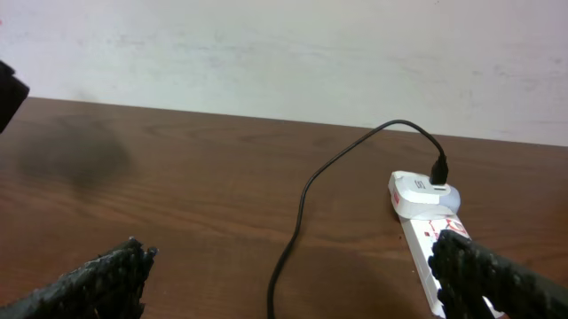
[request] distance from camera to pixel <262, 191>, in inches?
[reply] Roughly 15.8 in
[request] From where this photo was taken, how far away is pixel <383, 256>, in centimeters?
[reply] Roughly 31.0 cm
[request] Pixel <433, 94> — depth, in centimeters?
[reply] Roughly 56.1 cm
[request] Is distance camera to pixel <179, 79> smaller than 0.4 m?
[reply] No
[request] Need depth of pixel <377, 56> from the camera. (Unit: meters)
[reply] Roughly 0.541 m
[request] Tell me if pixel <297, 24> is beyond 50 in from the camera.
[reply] No
